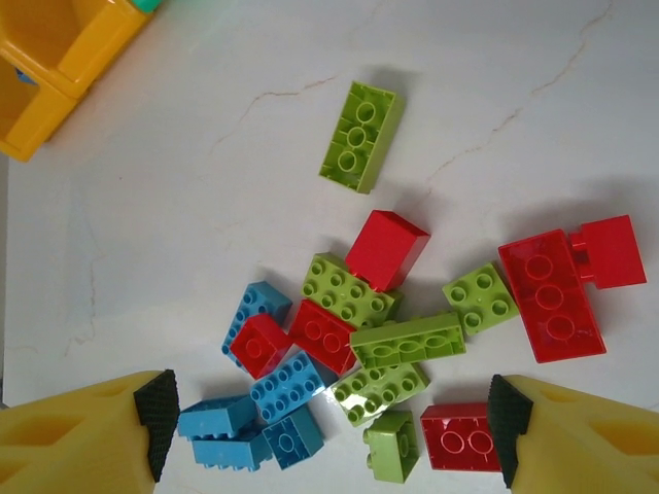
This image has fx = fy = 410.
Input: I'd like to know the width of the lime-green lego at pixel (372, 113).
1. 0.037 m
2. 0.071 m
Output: 1. 0.037 m
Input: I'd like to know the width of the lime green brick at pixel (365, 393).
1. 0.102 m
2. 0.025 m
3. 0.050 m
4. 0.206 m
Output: 2. 0.025 m
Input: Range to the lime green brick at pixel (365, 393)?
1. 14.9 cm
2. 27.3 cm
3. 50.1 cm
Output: 2. 27.3 cm
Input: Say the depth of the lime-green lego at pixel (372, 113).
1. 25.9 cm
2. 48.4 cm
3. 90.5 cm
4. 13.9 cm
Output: 1. 25.9 cm
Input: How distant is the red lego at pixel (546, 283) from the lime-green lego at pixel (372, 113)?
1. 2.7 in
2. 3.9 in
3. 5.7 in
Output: 3. 5.7 in
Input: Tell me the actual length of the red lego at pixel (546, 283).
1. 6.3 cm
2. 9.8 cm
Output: 1. 6.3 cm
